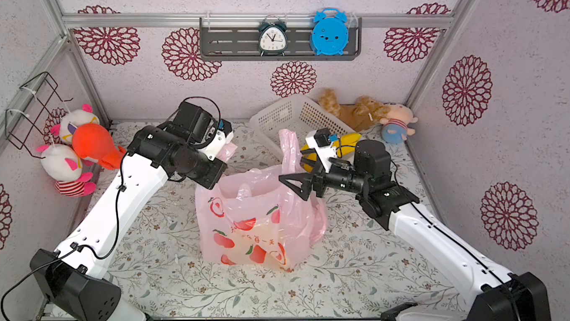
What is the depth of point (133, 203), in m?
0.46
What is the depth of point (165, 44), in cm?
102.7
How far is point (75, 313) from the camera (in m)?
0.43
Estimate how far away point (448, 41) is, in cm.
98.6
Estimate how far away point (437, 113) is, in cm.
107.1
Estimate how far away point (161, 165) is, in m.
0.48
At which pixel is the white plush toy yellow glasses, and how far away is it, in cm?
(75, 118), 97.2 cm
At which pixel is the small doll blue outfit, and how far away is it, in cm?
(394, 129), 112.3 cm
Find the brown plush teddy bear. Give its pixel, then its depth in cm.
(367, 111), 109.3 cm
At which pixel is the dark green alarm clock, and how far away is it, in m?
(272, 39), 0.918 m
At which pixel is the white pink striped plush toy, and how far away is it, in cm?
(60, 162), 83.9 cm
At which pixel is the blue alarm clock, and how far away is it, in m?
(330, 32), 0.915 m
